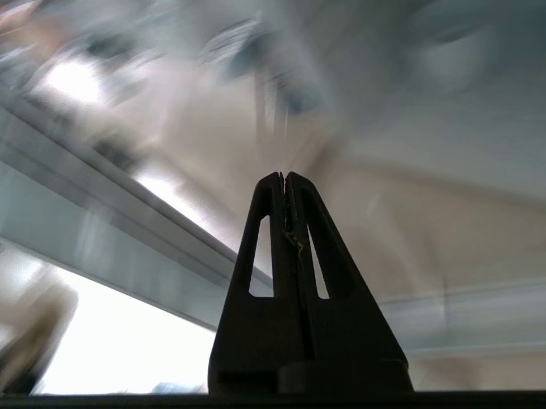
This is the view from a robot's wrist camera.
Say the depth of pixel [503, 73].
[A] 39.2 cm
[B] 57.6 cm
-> [A]
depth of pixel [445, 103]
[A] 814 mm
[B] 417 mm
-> [B]
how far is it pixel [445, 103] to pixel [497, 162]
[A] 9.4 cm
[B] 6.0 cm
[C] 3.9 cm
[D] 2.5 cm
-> [A]
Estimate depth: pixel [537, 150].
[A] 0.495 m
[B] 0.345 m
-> [B]
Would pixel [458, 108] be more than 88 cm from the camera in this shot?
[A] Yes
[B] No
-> [B]
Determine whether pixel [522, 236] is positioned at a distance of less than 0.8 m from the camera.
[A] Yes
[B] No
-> [A]
